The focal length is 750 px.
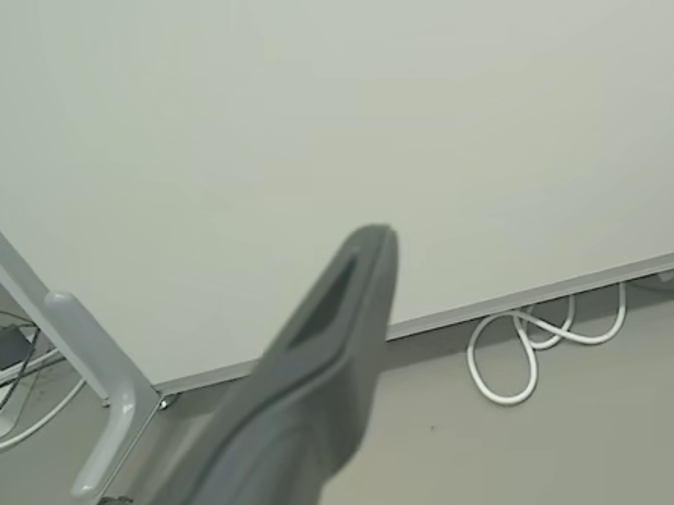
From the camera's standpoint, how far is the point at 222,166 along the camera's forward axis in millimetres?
811

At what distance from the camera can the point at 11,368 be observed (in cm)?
145.7

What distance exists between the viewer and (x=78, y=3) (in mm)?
744

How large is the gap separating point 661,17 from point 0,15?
604 mm

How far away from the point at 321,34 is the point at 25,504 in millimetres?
778

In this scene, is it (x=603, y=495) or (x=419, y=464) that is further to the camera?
(x=419, y=464)

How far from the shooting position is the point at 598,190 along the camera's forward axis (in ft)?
2.339

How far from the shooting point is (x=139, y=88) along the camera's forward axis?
0.782m

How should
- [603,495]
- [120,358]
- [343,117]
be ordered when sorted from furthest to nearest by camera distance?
[120,358] → [343,117] → [603,495]

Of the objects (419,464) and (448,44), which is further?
(419,464)

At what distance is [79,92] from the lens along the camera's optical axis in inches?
31.61

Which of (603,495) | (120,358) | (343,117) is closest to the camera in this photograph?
(603,495)

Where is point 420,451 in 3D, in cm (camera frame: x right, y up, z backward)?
(8.8, -21.3, -81.6)

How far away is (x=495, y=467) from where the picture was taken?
0.743 meters

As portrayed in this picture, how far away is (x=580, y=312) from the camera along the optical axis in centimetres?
85.2

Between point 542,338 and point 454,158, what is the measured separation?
0.850 feet

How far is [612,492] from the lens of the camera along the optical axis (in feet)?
2.121

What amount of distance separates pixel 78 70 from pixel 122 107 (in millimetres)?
50

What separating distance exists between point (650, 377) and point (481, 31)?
0.390 metres

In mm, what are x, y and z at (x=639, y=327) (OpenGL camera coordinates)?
(330, -87, -787)

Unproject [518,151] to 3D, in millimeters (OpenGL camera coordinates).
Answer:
(172, 99, -712)

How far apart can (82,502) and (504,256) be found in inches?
21.25
